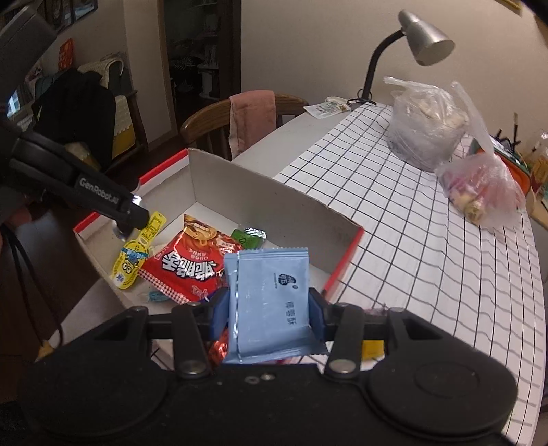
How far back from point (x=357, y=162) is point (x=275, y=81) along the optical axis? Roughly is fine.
Close to 46 cm.
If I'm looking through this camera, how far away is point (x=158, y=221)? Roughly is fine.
33 cm from the camera.
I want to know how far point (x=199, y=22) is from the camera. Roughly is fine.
The depth is 234 cm.
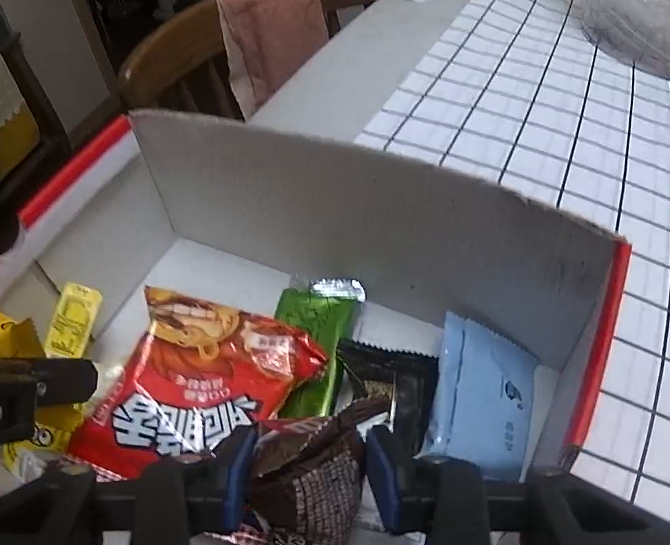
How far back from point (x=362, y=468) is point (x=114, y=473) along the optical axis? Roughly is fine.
Close to 6 cm.
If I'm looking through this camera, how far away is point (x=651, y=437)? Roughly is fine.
23 cm from the camera.
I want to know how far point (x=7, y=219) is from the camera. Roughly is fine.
The depth is 155 cm.
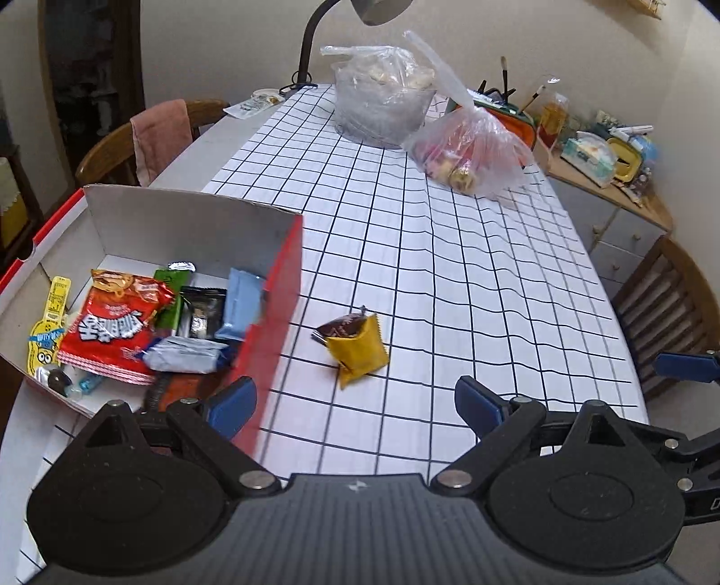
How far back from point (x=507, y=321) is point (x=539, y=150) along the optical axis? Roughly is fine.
Close to 33 cm.
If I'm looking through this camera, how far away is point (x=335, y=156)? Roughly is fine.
59 cm from the camera.
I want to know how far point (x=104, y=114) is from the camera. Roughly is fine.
The depth is 201 cm.
